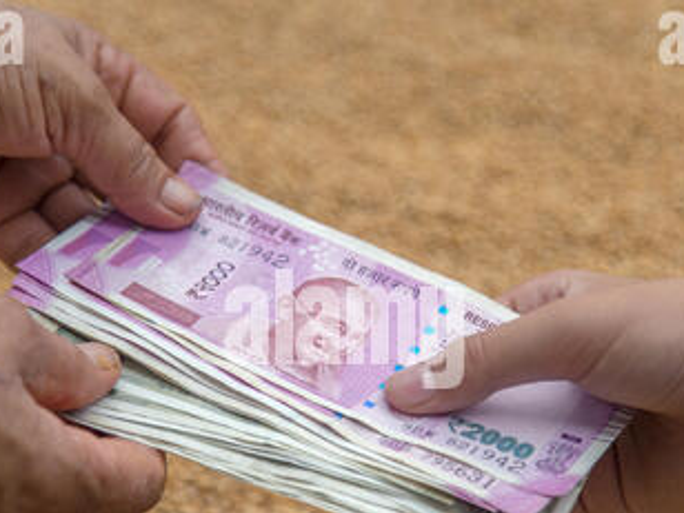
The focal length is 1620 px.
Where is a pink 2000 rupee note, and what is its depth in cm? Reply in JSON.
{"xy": [340, 332], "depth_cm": 45.7}
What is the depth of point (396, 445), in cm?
42.3
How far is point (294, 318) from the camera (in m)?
0.459
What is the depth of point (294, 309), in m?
0.463
